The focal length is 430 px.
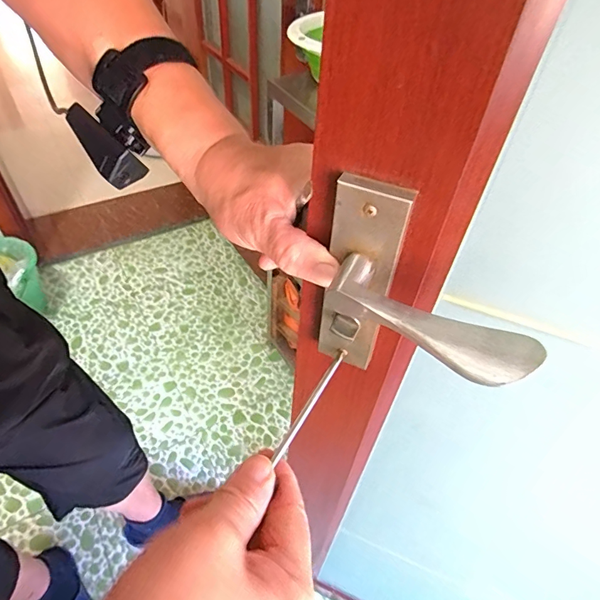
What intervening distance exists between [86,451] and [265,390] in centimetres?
71.0

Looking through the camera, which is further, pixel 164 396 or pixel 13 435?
pixel 164 396

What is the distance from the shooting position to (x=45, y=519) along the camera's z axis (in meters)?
1.027

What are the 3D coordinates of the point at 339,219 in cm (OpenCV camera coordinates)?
(2.2, -4.5, 23.8)

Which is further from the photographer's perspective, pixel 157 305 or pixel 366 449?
pixel 157 305

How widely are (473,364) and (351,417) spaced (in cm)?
20.3

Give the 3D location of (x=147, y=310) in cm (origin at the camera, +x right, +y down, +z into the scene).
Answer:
(-51.1, 3.5, 143.3)

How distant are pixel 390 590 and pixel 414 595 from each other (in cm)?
5.9

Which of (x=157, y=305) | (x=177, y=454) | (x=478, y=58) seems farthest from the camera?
(x=157, y=305)

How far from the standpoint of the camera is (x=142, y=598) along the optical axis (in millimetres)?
158

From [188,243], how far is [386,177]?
1.522 m

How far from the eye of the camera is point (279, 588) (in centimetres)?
18.6

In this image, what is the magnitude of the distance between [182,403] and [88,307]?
0.495 m

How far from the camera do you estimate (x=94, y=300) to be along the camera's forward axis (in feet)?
4.728

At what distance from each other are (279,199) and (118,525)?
3.460 ft

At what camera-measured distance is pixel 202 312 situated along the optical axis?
4.728ft

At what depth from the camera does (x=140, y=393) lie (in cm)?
124.7

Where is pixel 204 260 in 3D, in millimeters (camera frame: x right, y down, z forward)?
(-357, -150, 1600)

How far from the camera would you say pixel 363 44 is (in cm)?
18.3

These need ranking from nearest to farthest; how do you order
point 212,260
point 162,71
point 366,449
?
point 162,71, point 366,449, point 212,260

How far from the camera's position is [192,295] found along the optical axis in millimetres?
1478

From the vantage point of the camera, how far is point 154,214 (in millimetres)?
1711

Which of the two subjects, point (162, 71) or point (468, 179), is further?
point (162, 71)
